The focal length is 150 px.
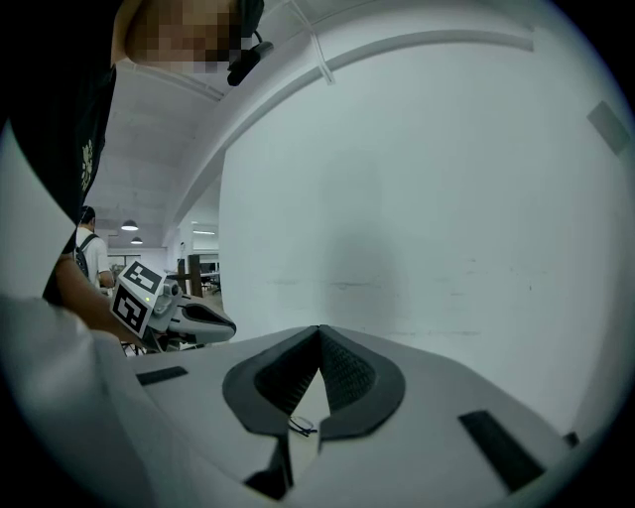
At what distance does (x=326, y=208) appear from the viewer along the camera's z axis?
1.676ft

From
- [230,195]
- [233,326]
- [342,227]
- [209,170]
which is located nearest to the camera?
[233,326]

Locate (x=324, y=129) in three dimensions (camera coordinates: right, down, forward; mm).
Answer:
(23, -502, 513)

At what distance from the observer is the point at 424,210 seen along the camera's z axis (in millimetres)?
349

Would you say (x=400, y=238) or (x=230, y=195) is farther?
(x=230, y=195)

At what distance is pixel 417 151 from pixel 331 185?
0.295 m

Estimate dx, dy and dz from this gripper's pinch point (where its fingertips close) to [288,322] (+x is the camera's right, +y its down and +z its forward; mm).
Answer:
(-129, 259, 508)

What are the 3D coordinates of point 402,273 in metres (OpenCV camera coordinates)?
(0.230, 0.059, 0.382)

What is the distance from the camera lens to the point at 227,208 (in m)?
0.925

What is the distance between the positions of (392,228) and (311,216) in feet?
0.948

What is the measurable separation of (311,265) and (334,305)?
16.5 centimetres

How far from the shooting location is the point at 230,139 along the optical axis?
0.923 metres

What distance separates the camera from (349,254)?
1.533 ft

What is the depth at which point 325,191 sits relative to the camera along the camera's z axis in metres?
0.513

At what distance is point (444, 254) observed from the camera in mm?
322

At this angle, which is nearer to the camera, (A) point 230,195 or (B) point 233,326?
(B) point 233,326

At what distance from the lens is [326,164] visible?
509mm

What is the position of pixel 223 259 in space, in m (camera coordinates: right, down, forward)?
(-0.674, 0.053, 0.952)

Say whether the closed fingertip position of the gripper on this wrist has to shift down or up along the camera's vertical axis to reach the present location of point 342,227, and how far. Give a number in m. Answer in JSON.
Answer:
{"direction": "up", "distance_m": 0.132}

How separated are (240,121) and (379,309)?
4.605ft

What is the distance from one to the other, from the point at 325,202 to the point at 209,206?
4.542m

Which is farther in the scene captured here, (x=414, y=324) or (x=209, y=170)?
(x=209, y=170)

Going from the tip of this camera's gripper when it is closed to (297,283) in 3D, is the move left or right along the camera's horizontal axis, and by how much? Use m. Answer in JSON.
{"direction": "left", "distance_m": 0.081}

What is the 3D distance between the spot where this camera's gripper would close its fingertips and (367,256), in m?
0.365

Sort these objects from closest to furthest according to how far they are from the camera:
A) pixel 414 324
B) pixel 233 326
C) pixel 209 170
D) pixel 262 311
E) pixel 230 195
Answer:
pixel 233 326 < pixel 414 324 < pixel 262 311 < pixel 230 195 < pixel 209 170

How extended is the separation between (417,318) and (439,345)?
0.108m

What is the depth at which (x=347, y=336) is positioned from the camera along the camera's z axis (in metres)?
0.087
